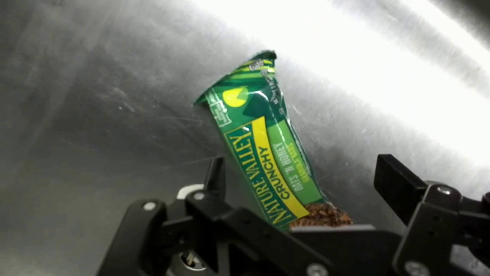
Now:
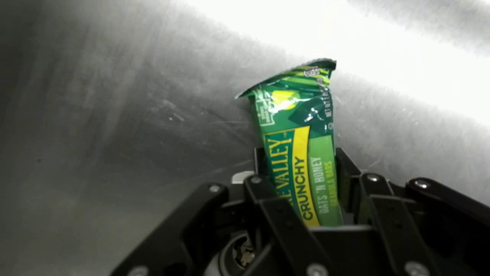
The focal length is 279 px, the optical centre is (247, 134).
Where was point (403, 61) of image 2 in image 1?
[361, 78]
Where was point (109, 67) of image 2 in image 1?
[57, 45]
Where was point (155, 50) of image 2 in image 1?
[110, 34]
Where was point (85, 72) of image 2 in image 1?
[29, 47]
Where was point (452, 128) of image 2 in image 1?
[399, 148]
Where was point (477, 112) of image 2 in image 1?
[424, 135]
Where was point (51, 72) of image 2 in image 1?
out of view
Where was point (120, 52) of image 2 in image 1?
[70, 31]
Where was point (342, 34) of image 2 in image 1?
[305, 44]
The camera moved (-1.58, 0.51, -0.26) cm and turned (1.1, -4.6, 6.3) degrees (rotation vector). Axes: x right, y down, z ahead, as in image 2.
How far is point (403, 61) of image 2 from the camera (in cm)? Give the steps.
Same point in image 1: (361, 78)
Lens distortion: small
Corrected for the turn = (361, 78) rotated by (-1.1, 4.6, -6.3) degrees = (381, 68)
Parallax in x = 381 - 403 = -22 px
Pixels from centre = 381 - 247 = 134 px
Depth = (focal length · move right - pixels from centre · move ahead) / parallax = (279 · (-1.58) - 134 · (-0.26)) / (-22) = (-440.82 - (-34.84)) / (-22) = -405.98 / (-22) = 18.5 cm
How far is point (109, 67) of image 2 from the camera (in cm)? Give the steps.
Same point in image 1: (57, 45)
Lens distortion: small
Corrected for the turn = (57, 45) rotated by (-1.1, 4.6, -6.3) degrees = (81, 74)
Parallax in x = 81 - 109 = -28 px
Pixels from centre = 81 - 247 = -166 px
Depth = (focal length · move right - pixels from centre · move ahead) / parallax = (279 · (-1.58) - (-166) · (-0.26)) / (-28) = (-440.82 - 43.16) / (-28) = -483.98 / (-28) = 17.3 cm
